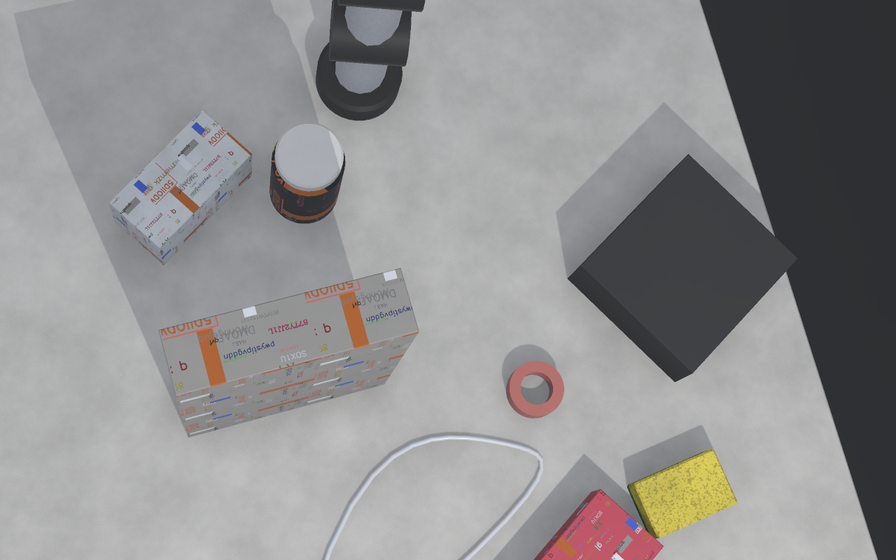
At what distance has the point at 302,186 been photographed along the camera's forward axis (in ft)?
4.364

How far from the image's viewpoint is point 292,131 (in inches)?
52.68

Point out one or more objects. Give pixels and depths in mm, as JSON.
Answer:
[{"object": "sponge", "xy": [682, 494], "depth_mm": 1416}]

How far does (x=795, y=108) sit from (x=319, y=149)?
629mm

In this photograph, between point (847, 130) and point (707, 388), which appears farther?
point (847, 130)

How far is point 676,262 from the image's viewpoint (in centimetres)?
143.0

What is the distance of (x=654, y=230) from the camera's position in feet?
4.705

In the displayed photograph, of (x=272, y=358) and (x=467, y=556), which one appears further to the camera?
(x=467, y=556)

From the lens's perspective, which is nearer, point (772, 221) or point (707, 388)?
point (707, 388)

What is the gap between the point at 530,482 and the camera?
1428 millimetres

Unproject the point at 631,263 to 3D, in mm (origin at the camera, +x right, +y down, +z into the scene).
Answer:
(177, -16, 1424)

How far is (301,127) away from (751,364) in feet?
1.676

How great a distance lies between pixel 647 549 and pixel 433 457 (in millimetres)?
219

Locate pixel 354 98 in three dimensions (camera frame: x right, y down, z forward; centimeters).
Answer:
(-9.1, -17.8, 145.0)

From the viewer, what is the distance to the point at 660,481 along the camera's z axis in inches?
55.74

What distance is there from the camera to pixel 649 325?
55.64 inches

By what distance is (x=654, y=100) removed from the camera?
60.25 inches

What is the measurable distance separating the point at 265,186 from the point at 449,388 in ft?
0.879
